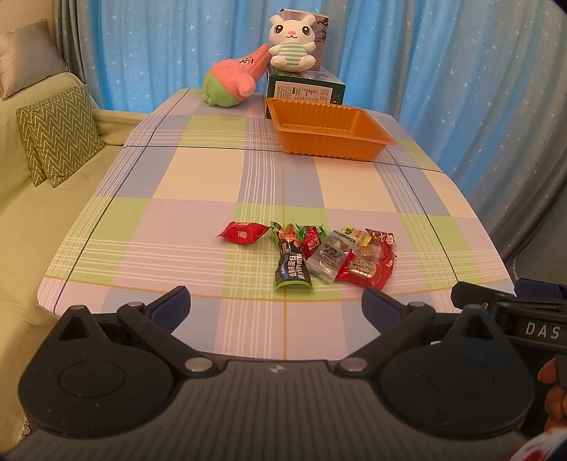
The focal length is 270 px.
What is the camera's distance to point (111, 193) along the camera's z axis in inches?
16.11

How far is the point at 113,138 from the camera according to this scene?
3.695 ft

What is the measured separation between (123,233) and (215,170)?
213 mm

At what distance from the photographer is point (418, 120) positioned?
3.107 feet

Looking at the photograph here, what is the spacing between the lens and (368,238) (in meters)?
0.392

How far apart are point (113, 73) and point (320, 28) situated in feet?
3.621

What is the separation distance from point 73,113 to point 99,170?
0.322 m

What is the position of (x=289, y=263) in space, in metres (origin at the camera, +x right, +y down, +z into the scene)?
(0.016, 0.049, 0.338)

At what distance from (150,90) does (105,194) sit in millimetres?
999

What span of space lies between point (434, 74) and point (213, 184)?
96.0 centimetres

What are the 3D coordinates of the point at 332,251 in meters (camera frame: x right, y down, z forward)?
(0.076, 0.036, 0.354)

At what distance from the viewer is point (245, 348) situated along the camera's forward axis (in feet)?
0.876

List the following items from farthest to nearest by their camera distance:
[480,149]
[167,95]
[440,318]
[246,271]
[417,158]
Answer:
[167,95] > [480,149] > [417,158] > [246,271] > [440,318]

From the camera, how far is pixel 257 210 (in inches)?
16.77

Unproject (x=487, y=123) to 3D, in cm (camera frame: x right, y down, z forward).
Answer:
(91.0, -44.0, 81.2)

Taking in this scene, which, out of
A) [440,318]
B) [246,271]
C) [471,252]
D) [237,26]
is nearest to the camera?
[440,318]

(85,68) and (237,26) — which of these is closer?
(237,26)

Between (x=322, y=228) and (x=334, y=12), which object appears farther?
(x=334, y=12)

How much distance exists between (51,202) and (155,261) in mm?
922

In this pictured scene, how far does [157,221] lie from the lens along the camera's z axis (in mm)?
381

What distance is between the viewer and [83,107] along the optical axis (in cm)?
92.4

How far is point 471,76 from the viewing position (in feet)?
2.249

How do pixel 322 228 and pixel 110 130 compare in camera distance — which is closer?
pixel 322 228
